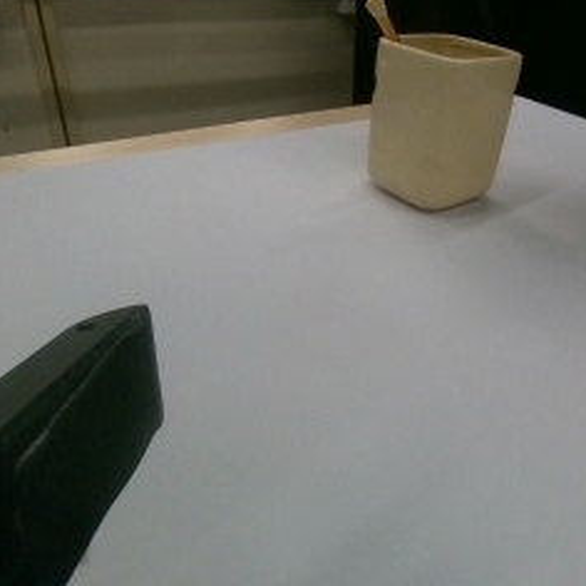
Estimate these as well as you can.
The estimated width of the cream square cup near (445, 75) is 9.7 cm.
The depth of the cream square cup near (445, 75) is 34.5 cm.
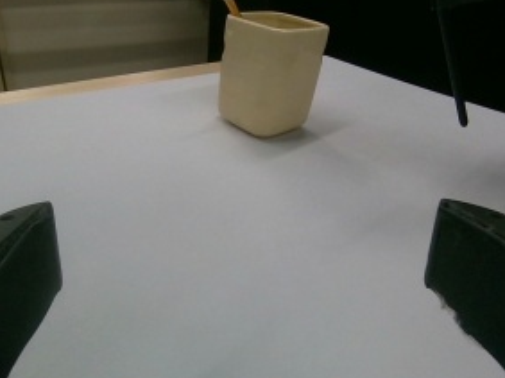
The depth of the cream square cup near (276, 42) is 34.9 cm.
